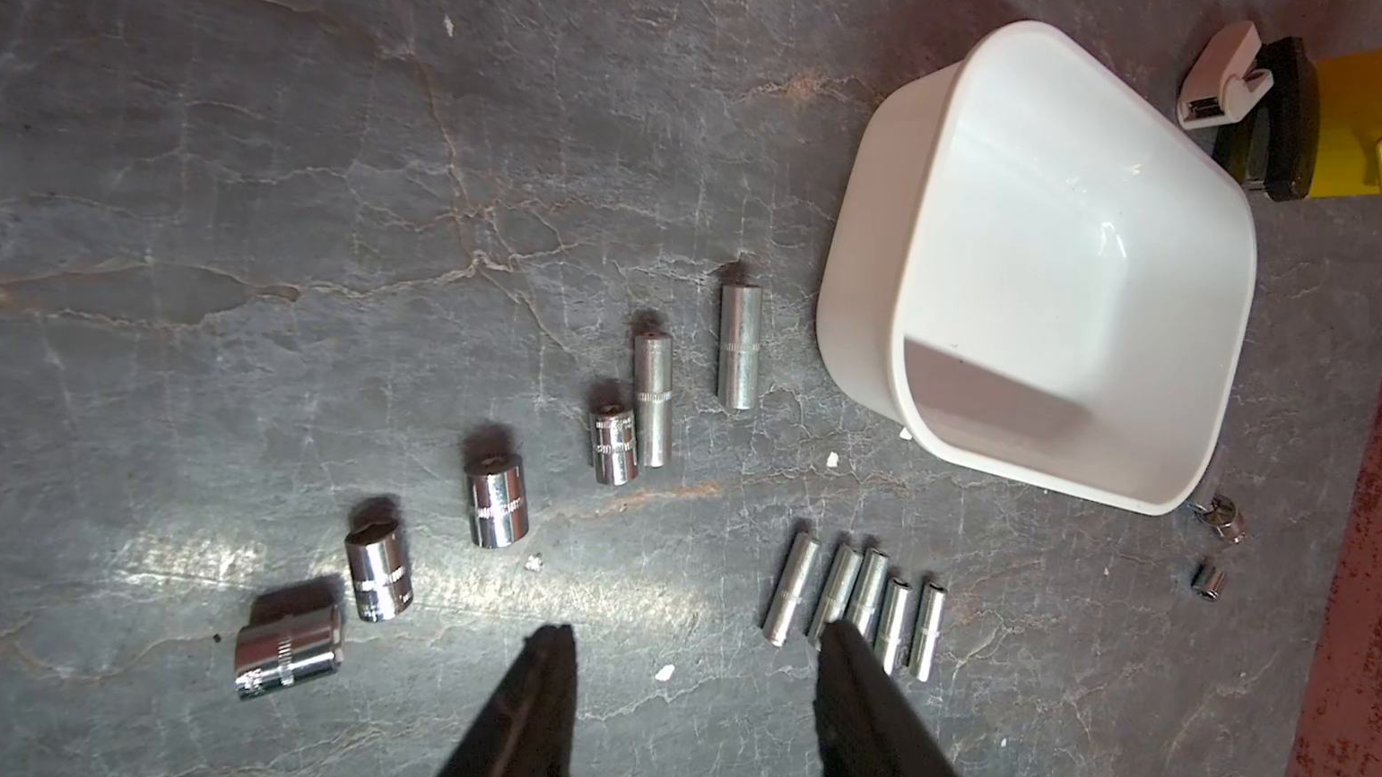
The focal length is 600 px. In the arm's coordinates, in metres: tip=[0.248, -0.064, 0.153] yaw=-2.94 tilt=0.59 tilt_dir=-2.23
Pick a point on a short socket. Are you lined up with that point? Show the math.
Short socket: at (494, 473)
Going straight down, the gripper lands at: (519, 422)
Offset right in the picture ≈ -0.011 m
Offset up in the picture ≈ -0.011 m
Picture right, in the arm's axes = (cos(yaw), sin(yaw)) = (cos(-2.94), sin(-2.94)) = (-0.980, -0.200)
Picture up, in the arm's axes = (-sin(yaw), cos(yaw)) = (0.200, -0.980)
Move = offset right * picture right + offset up * picture up = -0.011 * (-0.980, -0.200) + (-0.011) * (0.200, -0.980) = (0.009, 0.013) m
New position = tip + move = (0.248, -0.064) + (0.009, 0.013) = (0.257, -0.051) m
Length of the move = sqrt(0.009^2 + 0.013^2) = 0.016 m
Lined up (within 0.02 m)? 0.016 < 0.02, so yes
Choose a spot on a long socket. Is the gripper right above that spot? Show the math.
Long socket: at (804, 551)
Going straight down, the gripper lands at: (519, 422)
Offset right in the picture ≈ 0.125 m
Offset up in the picture ≈ -0.072 m
Picture right, in the arm's axes = (cos(yaw), sin(yaw)) = (cos(-2.94), sin(-2.94)) = (-0.980, -0.200)
Picture up, in the arm's axes = (-sin(yaw), cos(yaw)) = (0.200, -0.980)
Move = offset right * picture right + offset up * picture up = 0.125 * (-0.980, -0.200) + (-0.072) * (0.200, -0.980) = (-0.137, 0.046) m
New position = tip + move = (0.248, -0.064) + (-0.137, 0.046) = (0.111, -0.018) m
Length of the move = sqrt((-0.137)^2 + 0.046^2) = 0.145 m
Lined up (within 0.02 m)? 0.145 >= 0.02, so no
